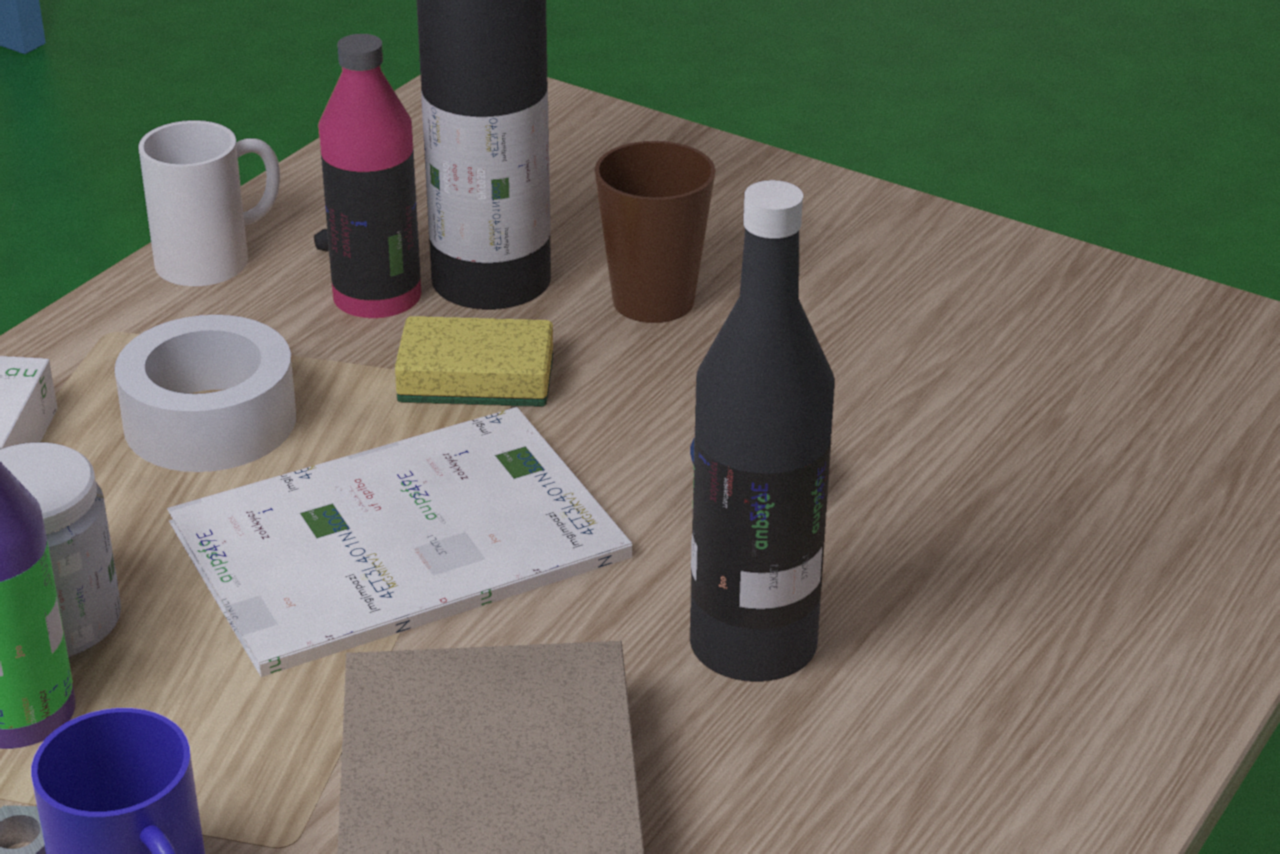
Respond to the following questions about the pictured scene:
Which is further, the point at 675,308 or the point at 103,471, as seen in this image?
the point at 675,308

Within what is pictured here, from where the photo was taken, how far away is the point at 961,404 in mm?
1577

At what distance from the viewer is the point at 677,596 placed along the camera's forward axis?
140.8 cm

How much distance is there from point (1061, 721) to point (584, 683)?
274 mm

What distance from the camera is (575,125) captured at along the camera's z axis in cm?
190.0

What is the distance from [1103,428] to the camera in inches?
61.20

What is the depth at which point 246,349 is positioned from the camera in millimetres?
1555

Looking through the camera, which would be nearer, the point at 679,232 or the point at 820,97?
the point at 679,232

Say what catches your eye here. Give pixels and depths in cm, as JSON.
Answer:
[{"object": "book", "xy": [394, 539], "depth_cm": 143.2}, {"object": "bottle", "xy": [761, 462], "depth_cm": 125.4}]

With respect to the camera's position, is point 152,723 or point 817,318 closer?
point 152,723

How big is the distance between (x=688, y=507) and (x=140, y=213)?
1674mm

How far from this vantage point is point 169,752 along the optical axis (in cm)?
118.3

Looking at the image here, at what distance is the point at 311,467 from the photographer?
1.493m

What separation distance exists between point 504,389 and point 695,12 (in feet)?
6.608

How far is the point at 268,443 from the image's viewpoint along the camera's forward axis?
1.519 metres

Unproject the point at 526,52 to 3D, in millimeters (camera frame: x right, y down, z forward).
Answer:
(-77, -253, 1567)

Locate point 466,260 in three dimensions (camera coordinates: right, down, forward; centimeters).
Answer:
(-12.3, -11.8, 164.9)

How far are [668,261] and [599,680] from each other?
429mm
